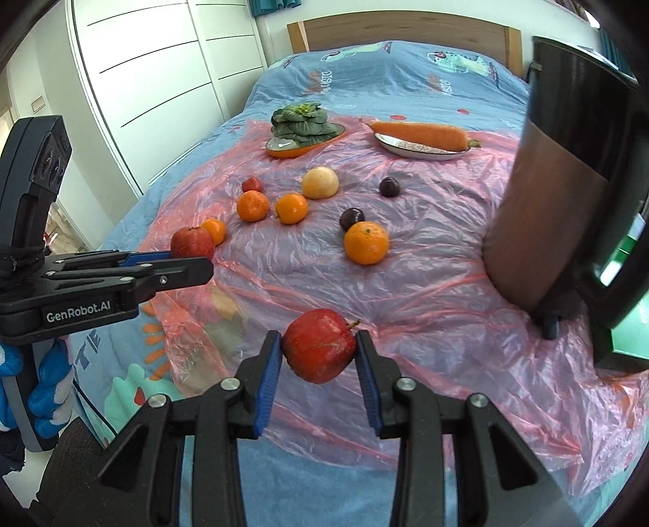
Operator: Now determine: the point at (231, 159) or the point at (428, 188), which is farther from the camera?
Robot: the point at (231, 159)
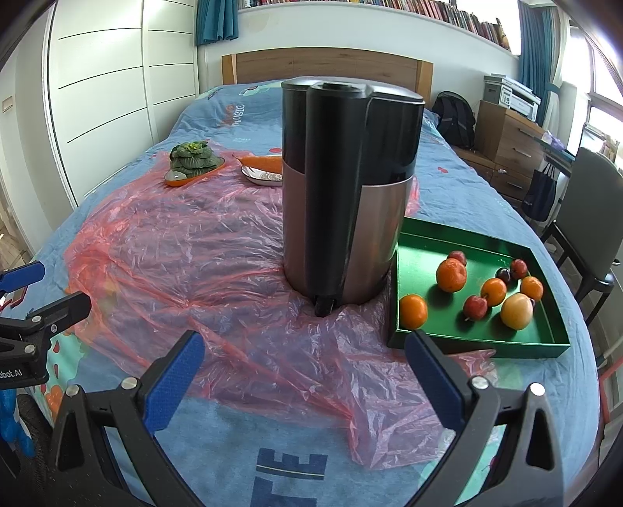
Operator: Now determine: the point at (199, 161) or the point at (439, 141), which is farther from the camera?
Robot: the point at (439, 141)
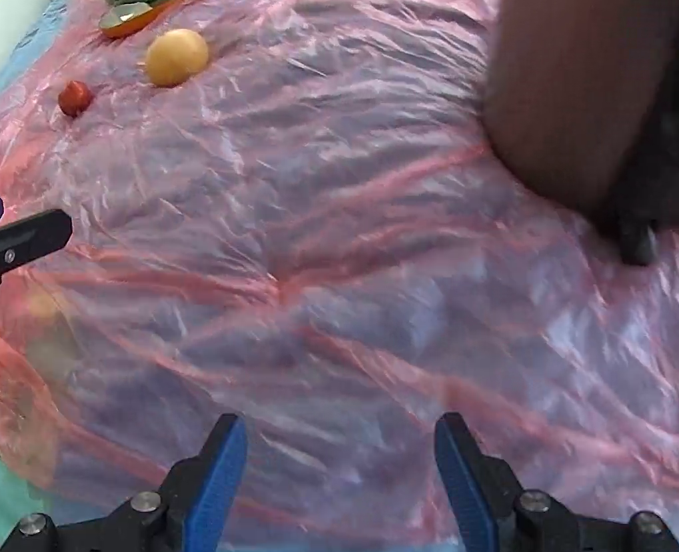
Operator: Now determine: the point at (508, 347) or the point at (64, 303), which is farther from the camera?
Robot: the point at (64, 303)
